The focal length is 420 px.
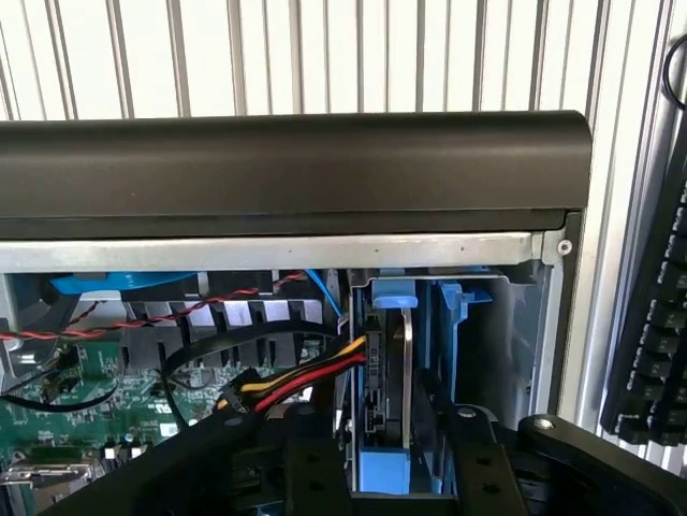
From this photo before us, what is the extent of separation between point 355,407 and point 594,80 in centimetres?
26.8

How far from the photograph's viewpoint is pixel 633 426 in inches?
12.38

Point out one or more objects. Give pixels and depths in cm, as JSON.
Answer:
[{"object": "disk", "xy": [389, 376], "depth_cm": 16.8}, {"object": "green motherboard", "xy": [81, 428], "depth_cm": 32.8}]

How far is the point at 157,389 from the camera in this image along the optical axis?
1.033 ft

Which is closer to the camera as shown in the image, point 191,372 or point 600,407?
point 191,372

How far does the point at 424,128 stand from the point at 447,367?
11.5 cm

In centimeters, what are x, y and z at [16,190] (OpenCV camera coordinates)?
(-10.4, -2.3, 13.2)

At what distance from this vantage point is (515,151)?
129 mm

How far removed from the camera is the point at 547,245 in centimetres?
13.6

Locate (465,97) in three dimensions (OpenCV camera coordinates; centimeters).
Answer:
(8.3, -11.2, 28.6)

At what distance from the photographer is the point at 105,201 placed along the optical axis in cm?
13.3

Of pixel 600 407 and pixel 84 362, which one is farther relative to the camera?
pixel 600 407

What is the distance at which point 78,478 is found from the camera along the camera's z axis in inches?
13.18

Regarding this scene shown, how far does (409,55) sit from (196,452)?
27.2 cm

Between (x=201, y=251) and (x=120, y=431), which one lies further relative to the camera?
(x=120, y=431)

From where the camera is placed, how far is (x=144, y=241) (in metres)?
0.138

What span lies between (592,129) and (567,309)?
0.206 metres

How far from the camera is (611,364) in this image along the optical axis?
0.335 m
